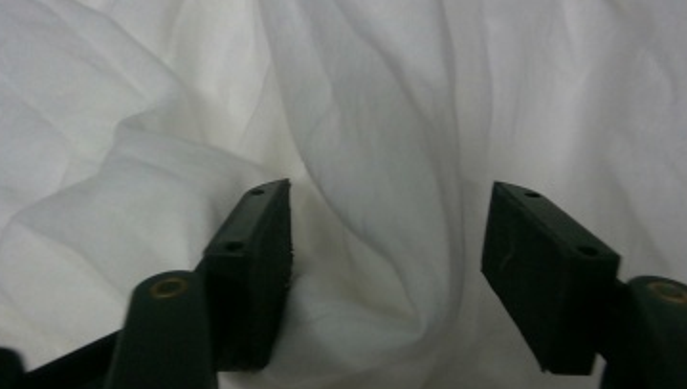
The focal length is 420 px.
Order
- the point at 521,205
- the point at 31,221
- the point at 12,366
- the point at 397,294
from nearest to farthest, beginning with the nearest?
the point at 12,366 < the point at 521,205 < the point at 397,294 < the point at 31,221

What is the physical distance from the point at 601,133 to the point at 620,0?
2.53 inches

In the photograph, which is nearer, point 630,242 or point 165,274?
point 165,274

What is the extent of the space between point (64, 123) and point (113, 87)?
0.091 ft

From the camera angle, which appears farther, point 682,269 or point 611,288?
point 682,269

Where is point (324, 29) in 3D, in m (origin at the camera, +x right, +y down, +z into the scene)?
(-0.008, -0.066, 0.167)

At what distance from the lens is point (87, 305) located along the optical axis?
145 mm

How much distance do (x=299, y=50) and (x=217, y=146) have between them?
52 millimetres

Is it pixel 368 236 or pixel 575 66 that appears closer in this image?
pixel 368 236

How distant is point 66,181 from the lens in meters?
0.179

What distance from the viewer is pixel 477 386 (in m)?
0.116

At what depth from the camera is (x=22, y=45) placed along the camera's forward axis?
19.6 centimetres

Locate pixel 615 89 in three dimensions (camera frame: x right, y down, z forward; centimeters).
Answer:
(10.2, -3.9, 15.4)

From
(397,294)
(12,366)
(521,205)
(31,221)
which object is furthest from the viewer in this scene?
(31,221)

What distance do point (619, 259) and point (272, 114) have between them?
133 mm

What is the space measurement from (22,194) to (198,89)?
8.8cm

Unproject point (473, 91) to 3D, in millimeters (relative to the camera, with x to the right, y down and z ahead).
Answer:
(51, -41, 162)

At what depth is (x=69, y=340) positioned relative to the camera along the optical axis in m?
0.144

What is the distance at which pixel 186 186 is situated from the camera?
0.462 feet

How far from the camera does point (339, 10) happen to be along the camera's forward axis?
0.169 metres

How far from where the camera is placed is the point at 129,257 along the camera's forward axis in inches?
5.20

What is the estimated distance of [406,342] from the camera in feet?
0.317

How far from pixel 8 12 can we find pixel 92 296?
0.511 ft
